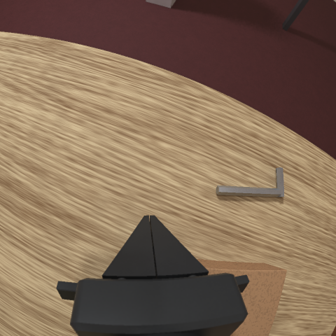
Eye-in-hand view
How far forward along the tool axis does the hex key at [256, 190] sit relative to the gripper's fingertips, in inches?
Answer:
About 0.9in
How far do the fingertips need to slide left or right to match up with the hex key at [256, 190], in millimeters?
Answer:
Right by 103mm
